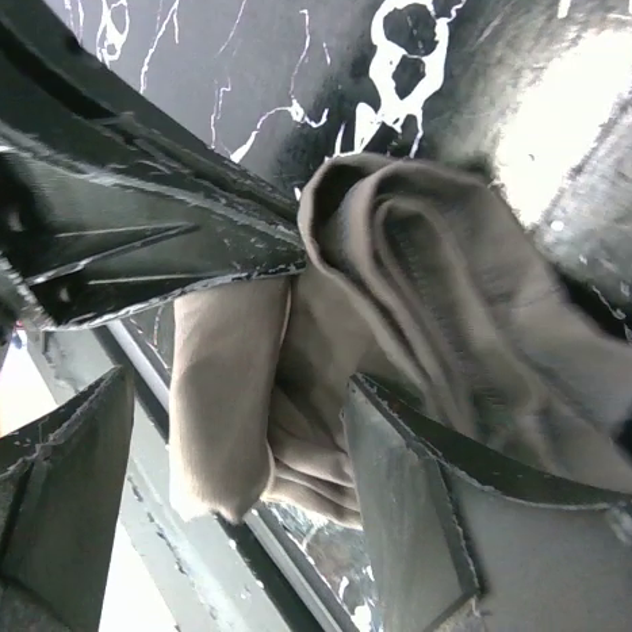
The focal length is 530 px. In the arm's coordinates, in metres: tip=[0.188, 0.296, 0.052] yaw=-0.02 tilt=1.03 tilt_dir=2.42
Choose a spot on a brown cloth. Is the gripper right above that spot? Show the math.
Brown cloth: at (426, 292)
Spot straight below the gripper: (256, 374)
Error right in the picture ~ 0.038 m
Error up in the picture ~ 0.029 m
Picture right, in the arm's axes = (cos(yaw), sin(yaw)) = (cos(-0.02), sin(-0.02)) = (1.000, -0.020)
Picture up, in the arm's axes = (-sin(yaw), cos(yaw)) = (0.020, 1.000)
Move = error right * picture right + error up * picture up = 0.038 * (1.000, -0.020) + 0.029 * (0.020, 1.000) = (0.039, 0.028) m
Goal = tip + move = (0.188, 0.296) + (0.039, 0.028) = (0.227, 0.324) m
Distance to move = sqrt(0.039**2 + 0.028**2) = 0.048 m
Lined up (within 0.02 m)? 0.048 >= 0.02, so no
